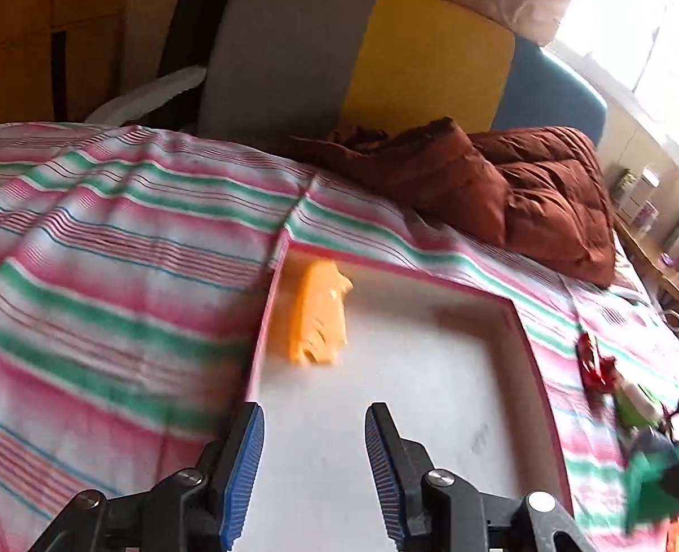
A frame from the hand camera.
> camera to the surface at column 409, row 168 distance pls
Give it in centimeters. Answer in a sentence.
In camera coordinates, the surface at column 409, row 168 has a depth of 34.6 cm.
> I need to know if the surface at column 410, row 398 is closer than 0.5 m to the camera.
yes
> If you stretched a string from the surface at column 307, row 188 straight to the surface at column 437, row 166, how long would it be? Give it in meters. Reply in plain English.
Straight-line distance, the surface at column 307, row 188 to the surface at column 437, row 166: 0.137 m.
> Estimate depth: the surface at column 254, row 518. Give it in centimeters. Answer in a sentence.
Relative to the camera, the surface at column 254, row 518 sits at a depth of 12.5 cm.
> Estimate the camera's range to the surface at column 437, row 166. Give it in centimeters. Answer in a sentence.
From the lens, the surface at column 437, row 166 is about 33.9 cm away.
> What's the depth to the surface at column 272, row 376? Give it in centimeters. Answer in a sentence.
From the lens, the surface at column 272, row 376 is about 18.4 cm away.
